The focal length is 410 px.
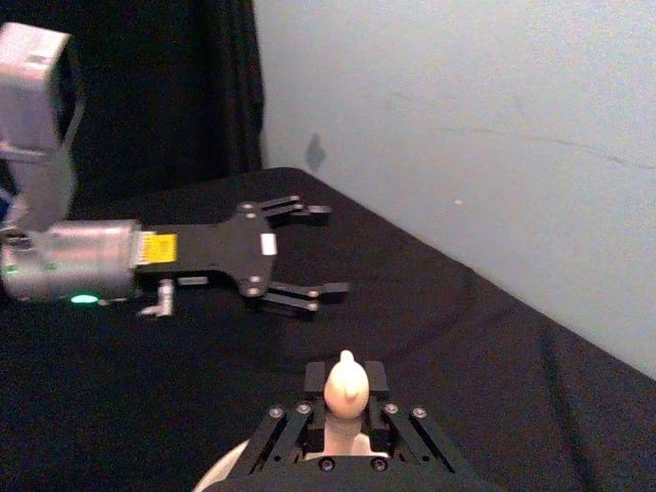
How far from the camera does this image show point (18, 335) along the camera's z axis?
393 millimetres

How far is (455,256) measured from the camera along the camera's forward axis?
52.1cm

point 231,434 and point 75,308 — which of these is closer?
point 231,434

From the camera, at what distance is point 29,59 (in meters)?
0.16

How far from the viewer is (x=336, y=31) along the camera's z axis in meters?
0.59

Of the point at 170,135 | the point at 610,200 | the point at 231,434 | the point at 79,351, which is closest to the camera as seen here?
the point at 231,434

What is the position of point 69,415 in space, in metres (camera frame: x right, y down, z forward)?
(-0.205, 0.135, 0.318)

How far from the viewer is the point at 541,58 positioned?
36.5 cm

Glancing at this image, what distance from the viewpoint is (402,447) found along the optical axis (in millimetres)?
123

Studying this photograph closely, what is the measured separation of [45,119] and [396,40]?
1.452 feet

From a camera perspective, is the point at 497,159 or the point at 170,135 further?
the point at 170,135

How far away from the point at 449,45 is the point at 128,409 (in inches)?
18.74

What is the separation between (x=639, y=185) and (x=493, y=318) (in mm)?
176

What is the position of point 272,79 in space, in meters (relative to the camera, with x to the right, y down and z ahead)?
(-0.107, -0.330, 0.795)

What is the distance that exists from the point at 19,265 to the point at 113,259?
0.169ft

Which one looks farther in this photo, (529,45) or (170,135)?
(170,135)

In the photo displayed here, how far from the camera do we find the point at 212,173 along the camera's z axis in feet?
2.95

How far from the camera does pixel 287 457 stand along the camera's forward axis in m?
0.11

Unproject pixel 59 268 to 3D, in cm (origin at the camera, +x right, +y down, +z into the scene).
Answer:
(-16.8, 1.4, 25.2)

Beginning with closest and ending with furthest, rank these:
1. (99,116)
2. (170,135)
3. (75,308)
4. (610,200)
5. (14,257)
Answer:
(14,257) < (610,200) < (75,308) < (99,116) < (170,135)

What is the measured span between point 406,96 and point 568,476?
431 millimetres

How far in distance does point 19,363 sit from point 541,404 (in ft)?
1.50

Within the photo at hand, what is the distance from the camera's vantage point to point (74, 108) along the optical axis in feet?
0.65
